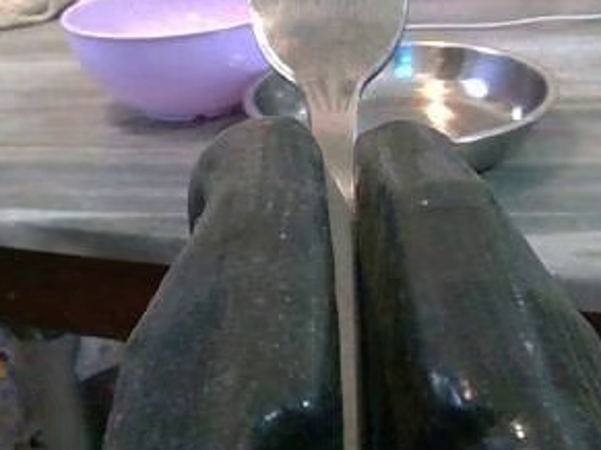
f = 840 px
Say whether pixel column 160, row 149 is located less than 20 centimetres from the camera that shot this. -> no
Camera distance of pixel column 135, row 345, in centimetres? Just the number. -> 7
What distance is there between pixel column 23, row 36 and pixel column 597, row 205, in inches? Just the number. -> 20
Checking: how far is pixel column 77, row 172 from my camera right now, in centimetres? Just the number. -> 43
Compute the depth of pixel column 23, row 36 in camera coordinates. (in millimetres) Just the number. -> 699
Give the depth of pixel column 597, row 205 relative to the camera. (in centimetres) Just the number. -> 36
